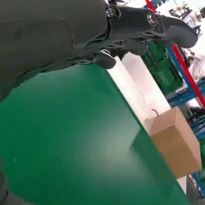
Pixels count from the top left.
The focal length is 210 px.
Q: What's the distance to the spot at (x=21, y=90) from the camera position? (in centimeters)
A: approximately 42.4 cm
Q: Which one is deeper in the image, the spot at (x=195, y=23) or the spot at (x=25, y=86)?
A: the spot at (x=195, y=23)
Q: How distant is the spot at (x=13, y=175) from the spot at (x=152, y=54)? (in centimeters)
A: approximately 170.2 cm
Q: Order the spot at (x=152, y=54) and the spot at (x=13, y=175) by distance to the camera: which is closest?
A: the spot at (x=13, y=175)
